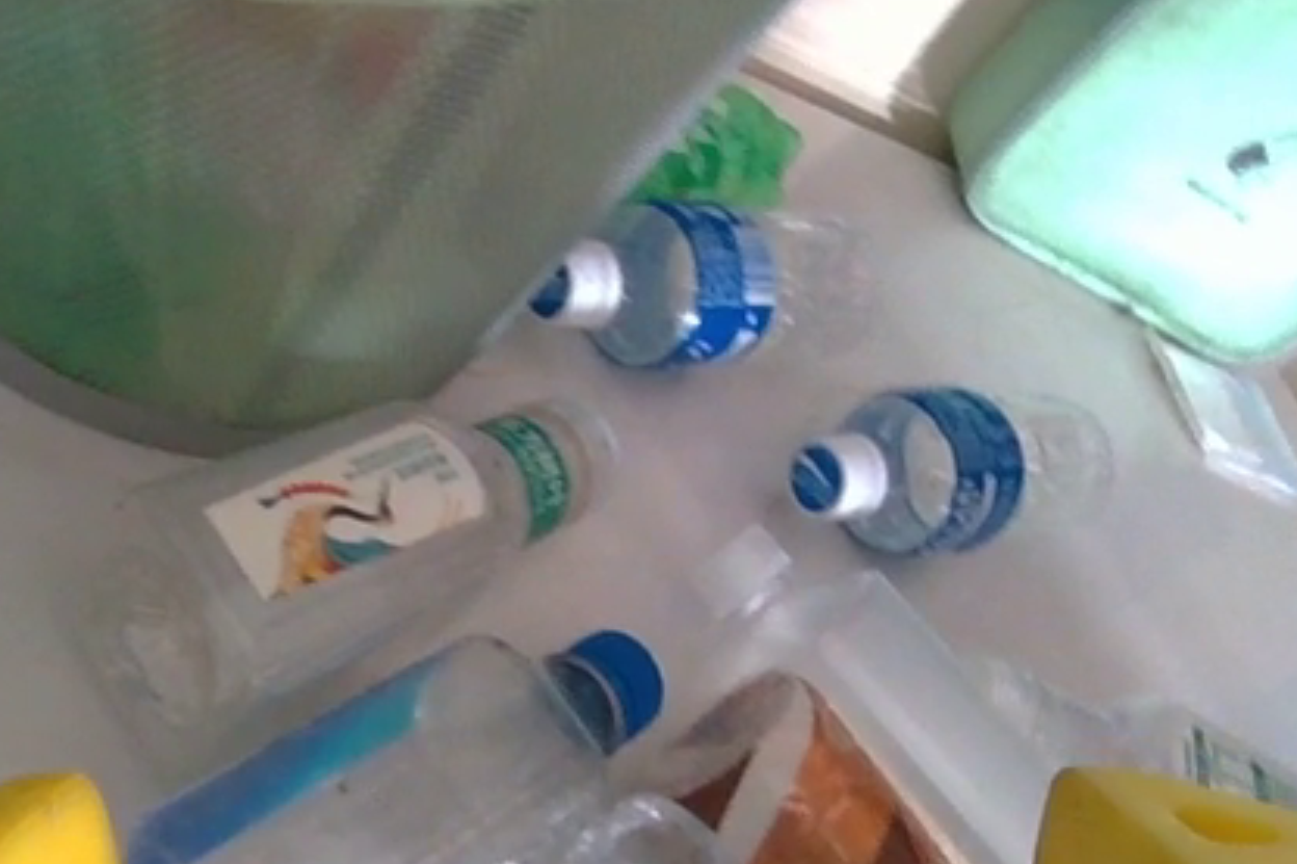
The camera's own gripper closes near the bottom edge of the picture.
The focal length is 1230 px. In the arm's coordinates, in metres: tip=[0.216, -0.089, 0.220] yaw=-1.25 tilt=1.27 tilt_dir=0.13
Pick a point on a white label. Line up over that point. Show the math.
White label: pixel (366, 522)
Spot straight below the gripper: below the picture
Error right in the picture ≈ 0.033 m
Error up in the picture ≈ 0.140 m
Picture right, in the arm's axes = (cos(yaw), sin(yaw)) = (cos(-1.25), sin(-1.25)) = (0.315, -0.949)
Picture up, in the arm's axes = (-sin(yaw), cos(yaw)) = (0.949, 0.315)
Move = error right * picture right + error up * picture up = 0.033 * (0.315, -0.949) + 0.140 * (0.949, 0.315) = (0.143, 0.013) m
Target = tip + move = (0.216, -0.089) + (0.143, 0.013) = (0.359, -0.076) m
Length of the move = sqrt(0.143^2 + 0.013^2) = 0.144 m
Lined up before the move (within 0.02 m)? 0.144 >= 0.02, so no
